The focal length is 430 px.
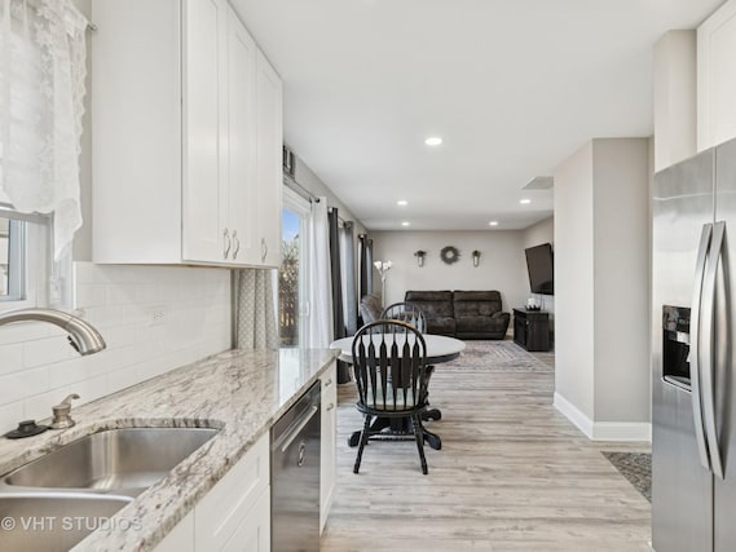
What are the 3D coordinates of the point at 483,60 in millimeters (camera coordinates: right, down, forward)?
(607, -1139, 2285)

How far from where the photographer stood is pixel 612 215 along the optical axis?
3509 mm

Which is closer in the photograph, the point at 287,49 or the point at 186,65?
the point at 186,65

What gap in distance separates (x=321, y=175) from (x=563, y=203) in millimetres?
2532

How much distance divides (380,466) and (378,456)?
0.50 feet

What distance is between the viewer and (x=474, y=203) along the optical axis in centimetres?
663

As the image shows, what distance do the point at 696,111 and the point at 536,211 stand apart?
5529 millimetres

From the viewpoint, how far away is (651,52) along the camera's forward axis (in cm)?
219

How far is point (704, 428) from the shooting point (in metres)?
1.48

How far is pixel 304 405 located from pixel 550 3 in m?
1.96

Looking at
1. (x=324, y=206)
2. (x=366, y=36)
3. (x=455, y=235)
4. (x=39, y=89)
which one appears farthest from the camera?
(x=455, y=235)

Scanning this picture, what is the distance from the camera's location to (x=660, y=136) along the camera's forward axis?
7.03 feet

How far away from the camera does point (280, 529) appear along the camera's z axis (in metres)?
1.43

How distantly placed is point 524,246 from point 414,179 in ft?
19.5

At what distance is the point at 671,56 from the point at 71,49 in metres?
2.48

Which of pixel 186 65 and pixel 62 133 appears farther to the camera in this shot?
pixel 186 65

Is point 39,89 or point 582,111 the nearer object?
point 39,89

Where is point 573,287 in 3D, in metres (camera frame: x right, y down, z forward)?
(1.89, 0.11, 3.98)

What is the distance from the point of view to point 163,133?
149cm

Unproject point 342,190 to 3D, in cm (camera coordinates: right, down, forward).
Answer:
(-34, -111, 565)

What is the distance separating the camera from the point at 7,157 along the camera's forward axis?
3.60 feet

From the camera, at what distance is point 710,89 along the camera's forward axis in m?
1.91

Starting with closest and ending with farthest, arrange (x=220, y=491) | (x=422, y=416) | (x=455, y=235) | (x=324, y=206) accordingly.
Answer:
(x=220, y=491) → (x=422, y=416) → (x=324, y=206) → (x=455, y=235)
